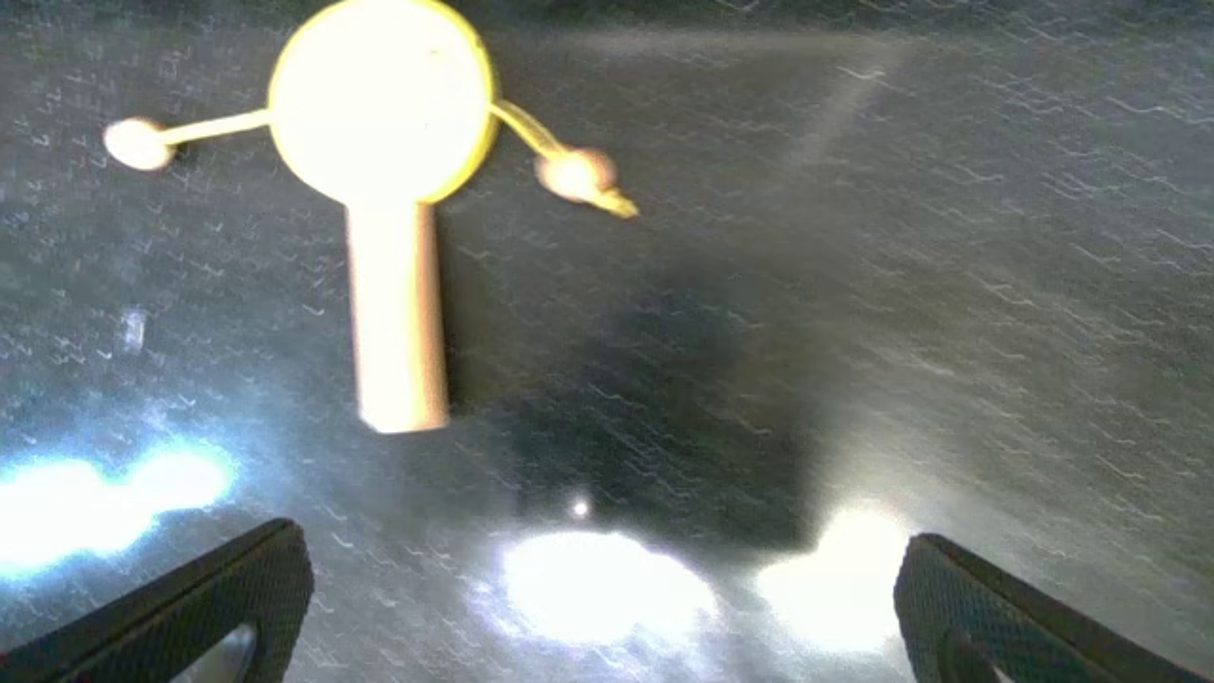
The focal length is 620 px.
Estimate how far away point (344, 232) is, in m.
0.163
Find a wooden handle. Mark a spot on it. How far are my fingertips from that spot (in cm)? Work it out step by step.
Where the fingertips would meet: pixel (610, 531), depth ≈ 9.8 cm
Wooden handle: pixel (389, 230), depth ≈ 15.4 cm
Forward = object depth − fingertip depth = 15.4 − 9.8 = 5.6 cm
Right of the fingertips ≈ -5.5 cm
Down from the fingertips ≈ -5.8 cm
Total distance = √(forward² + right² + down²) = √(5.6² + (-5.5)² + (-5.8)²) = 9.8 cm
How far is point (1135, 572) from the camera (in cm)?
14.9
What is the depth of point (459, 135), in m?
0.152
